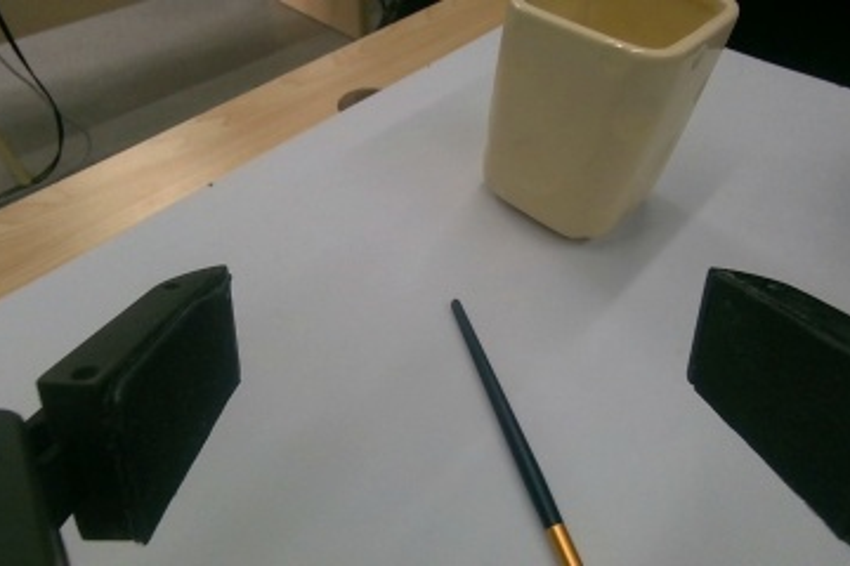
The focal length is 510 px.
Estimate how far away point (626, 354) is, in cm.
23.7
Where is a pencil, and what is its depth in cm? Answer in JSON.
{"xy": [537, 489], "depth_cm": 19.3}
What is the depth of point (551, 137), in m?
0.241
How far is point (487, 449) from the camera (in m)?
0.208
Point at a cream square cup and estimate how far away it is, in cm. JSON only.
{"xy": [607, 62], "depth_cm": 20.1}
